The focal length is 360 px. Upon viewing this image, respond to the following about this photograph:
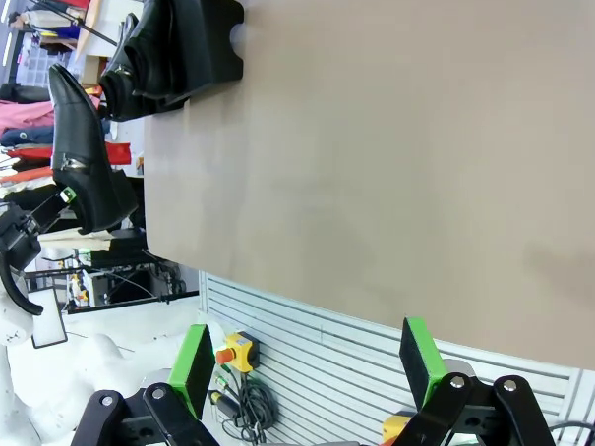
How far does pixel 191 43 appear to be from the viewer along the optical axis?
22.83 inches

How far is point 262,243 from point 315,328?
9.40 inches

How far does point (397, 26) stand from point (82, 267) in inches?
123.06

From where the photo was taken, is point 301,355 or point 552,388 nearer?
point 552,388

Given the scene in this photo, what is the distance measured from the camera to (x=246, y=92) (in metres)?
0.599

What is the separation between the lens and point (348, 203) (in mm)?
454

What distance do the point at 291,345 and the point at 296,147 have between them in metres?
0.463

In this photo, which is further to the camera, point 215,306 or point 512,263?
point 215,306

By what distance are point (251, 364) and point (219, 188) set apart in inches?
18.11

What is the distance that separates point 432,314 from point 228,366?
68.3 centimetres

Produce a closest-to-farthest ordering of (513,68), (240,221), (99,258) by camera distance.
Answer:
(513,68), (240,221), (99,258)

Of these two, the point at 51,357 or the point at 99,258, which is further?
the point at 99,258

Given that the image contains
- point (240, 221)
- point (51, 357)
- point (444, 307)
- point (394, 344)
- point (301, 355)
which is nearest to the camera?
point (444, 307)

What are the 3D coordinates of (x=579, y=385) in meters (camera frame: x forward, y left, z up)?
(0.334, -0.382, -0.219)

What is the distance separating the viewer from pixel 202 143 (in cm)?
72.4

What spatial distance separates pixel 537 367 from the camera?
386mm

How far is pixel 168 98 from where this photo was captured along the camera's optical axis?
695 mm

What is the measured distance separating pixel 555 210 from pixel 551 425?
34.1 cm

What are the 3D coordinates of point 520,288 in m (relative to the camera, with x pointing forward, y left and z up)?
(0.299, -0.220, -0.064)

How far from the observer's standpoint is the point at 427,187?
37.1cm

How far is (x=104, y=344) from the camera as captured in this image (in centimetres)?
81.0

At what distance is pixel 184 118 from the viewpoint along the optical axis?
0.788 meters

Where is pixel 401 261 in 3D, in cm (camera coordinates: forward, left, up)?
(40.1, -12.1, -4.5)
